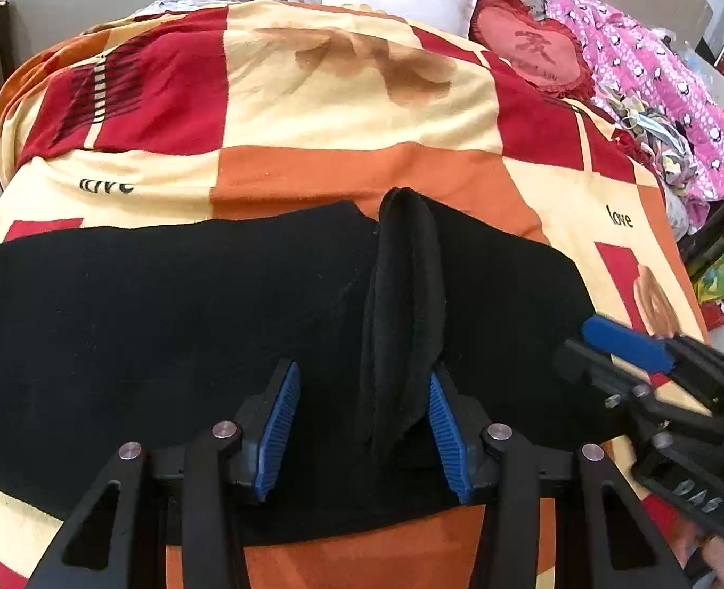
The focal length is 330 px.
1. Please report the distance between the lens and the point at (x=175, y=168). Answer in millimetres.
About 186 mm from the camera.
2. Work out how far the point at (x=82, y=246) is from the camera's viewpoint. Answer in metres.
It's 0.132 m away.
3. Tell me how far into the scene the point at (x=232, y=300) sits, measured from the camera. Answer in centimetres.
Looks like 13.6 cm.
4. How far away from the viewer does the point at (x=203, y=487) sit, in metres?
0.055 m, roughly.
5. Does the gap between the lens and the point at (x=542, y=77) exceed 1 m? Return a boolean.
False
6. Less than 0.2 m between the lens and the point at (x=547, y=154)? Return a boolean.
False
